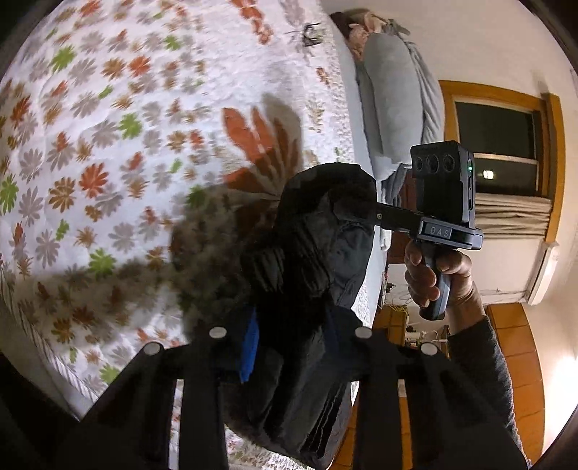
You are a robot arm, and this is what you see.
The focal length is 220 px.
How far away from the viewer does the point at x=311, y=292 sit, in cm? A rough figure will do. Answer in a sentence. The distance between the lens and the point at x=311, y=292 is 12 centimeters.
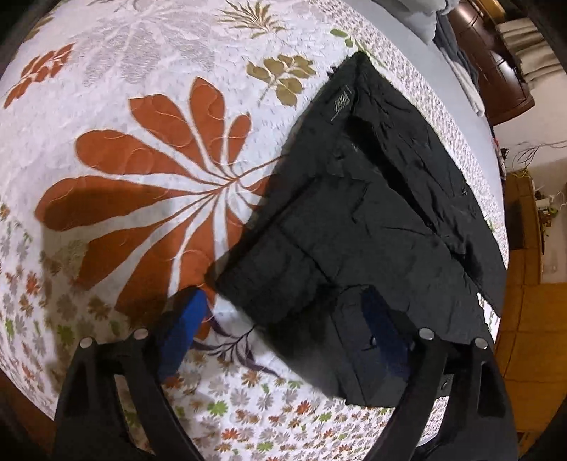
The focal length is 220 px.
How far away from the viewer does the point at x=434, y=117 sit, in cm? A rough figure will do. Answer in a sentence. The distance between the lens and the point at x=434, y=117 is 34 centimeters.
